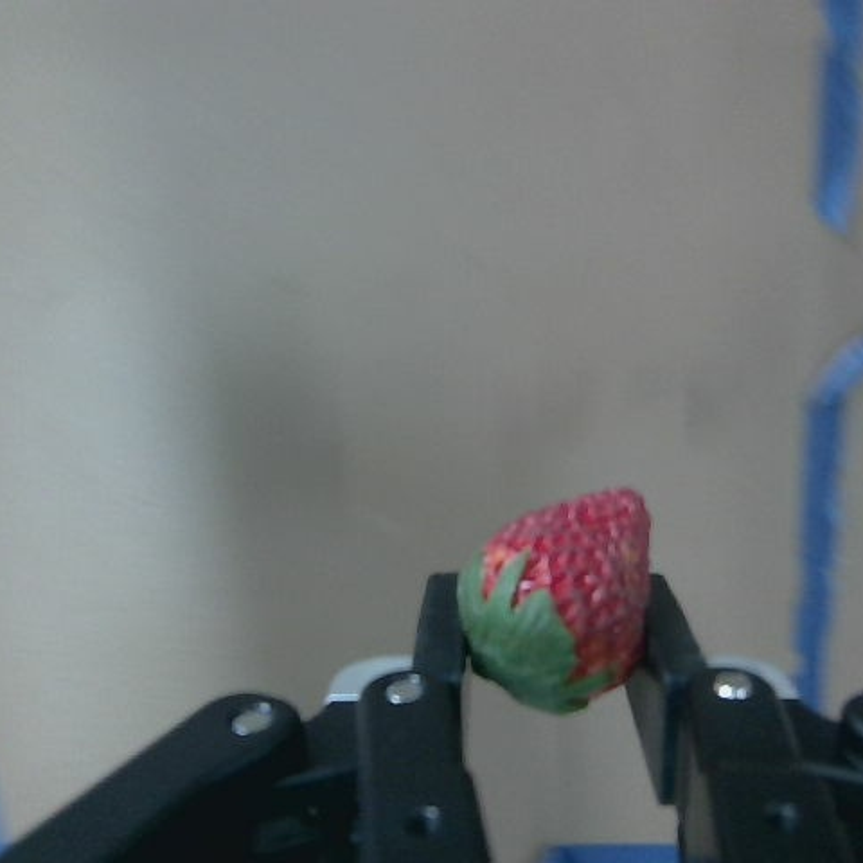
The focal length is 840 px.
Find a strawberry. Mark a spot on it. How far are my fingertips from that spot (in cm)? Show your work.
Where the fingertips would meet: at (547, 632), depth ≈ 15.9 cm
Strawberry: at (554, 592), depth ≈ 13.1 cm
Ahead = object depth - fingertip depth = 13.1 - 15.9 = -2.8 cm
Right of the fingertips ≈ -0.1 cm
Down from the fingertips ≈ -1.3 cm
Straight-line distance = sqrt(ahead^2 + right^2 + down^2) = sqrt((-2.8)^2 + (-0.1)^2 + (-1.3)^2) = 3.1 cm
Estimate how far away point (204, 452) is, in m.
0.201
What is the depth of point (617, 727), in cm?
21.5
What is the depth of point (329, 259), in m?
0.188
